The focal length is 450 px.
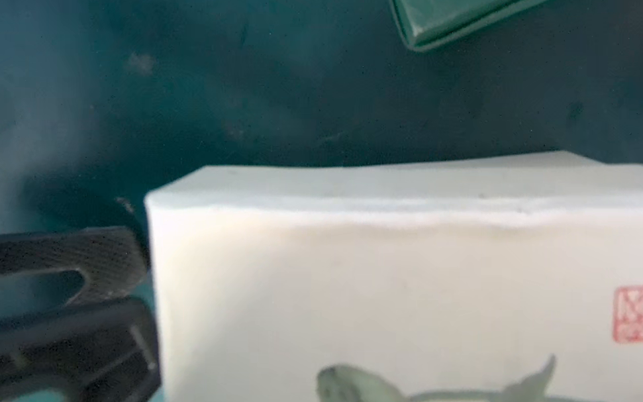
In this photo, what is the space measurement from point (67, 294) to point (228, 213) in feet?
0.350

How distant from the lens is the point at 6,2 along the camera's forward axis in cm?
14.3

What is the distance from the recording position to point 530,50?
106 millimetres

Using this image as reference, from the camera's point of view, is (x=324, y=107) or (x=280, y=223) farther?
(x=324, y=107)

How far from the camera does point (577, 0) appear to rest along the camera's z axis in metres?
0.100

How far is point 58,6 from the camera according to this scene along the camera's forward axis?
0.139 m

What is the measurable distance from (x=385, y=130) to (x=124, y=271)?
0.281 feet

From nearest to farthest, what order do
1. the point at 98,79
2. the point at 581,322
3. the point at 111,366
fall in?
the point at 581,322, the point at 111,366, the point at 98,79

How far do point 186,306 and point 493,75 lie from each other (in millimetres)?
87

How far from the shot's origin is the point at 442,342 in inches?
2.87

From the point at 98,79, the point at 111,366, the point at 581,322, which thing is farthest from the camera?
the point at 98,79

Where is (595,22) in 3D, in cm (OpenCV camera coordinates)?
(7.0, -4.3, 9.9)

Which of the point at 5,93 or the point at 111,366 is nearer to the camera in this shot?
the point at 111,366

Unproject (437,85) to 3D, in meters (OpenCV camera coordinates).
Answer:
(0.032, -0.029, 0.114)

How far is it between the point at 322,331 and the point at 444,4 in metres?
0.058

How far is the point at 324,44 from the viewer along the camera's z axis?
120 millimetres

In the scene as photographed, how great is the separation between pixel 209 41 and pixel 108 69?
31mm

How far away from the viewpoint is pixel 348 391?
77 mm

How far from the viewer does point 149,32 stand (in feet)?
0.437

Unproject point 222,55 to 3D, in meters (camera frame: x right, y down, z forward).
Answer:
(-0.026, -0.038, 0.129)

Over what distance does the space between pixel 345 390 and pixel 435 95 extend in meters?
0.072

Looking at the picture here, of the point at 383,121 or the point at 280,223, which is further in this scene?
the point at 383,121

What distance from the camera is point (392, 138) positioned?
0.397 ft
